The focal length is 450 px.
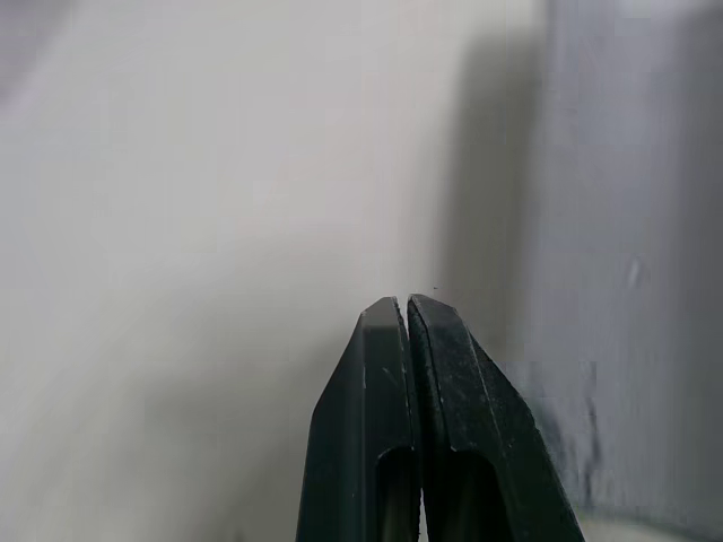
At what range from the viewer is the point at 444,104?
17.9 centimetres

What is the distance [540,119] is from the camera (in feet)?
0.509

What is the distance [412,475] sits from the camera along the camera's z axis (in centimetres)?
6.1

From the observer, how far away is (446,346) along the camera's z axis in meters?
0.073

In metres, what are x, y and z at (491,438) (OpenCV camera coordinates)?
(0.017, 0.023, 0.060)

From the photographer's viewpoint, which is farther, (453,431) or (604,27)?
(604,27)

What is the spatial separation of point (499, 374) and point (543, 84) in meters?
0.132

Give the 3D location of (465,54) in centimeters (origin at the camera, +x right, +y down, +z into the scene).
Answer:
(4.2, -9.0, 18.3)

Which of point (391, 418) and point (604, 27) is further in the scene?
point (604, 27)

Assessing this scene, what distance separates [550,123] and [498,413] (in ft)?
0.402

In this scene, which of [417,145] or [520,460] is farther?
[417,145]

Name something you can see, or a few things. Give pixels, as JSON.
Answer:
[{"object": "grey case wall", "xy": [610, 226]}]

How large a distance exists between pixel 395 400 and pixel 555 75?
0.147 m

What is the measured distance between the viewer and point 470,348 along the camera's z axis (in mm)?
73

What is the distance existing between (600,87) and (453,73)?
5.7 cm

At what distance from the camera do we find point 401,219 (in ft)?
0.557

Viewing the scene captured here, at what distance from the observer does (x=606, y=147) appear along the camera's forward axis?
137 mm

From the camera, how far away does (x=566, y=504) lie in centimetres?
5.5
